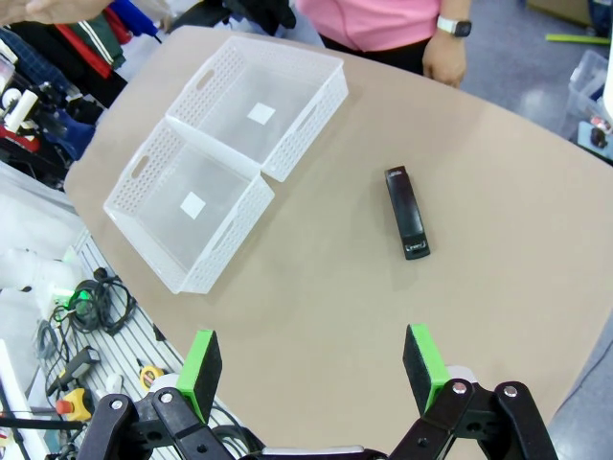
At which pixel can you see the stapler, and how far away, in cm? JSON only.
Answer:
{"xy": [407, 212], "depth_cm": 41.2}

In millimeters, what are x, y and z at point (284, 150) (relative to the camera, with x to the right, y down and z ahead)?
(-32, -124, 495)

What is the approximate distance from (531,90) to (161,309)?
69.12 inches

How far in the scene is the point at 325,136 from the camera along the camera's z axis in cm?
54.2

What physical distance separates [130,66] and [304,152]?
2072 mm

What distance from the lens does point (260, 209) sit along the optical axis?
0.53m

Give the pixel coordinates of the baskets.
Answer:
(231, 144)

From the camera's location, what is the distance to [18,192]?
1517mm

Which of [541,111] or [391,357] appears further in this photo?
[541,111]

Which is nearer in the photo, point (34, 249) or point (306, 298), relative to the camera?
point (306, 298)

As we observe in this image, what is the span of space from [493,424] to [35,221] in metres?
2.21

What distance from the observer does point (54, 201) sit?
6.002ft

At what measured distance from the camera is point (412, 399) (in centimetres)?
37.9

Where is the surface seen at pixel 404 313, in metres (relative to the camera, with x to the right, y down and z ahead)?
(0.122, 0.096, 0.416)

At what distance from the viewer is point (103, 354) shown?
76.4 centimetres

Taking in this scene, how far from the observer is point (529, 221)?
0.39m

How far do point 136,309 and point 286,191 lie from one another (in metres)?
0.50

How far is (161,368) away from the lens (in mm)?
684

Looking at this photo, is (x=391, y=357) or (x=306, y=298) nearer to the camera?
(x=391, y=357)
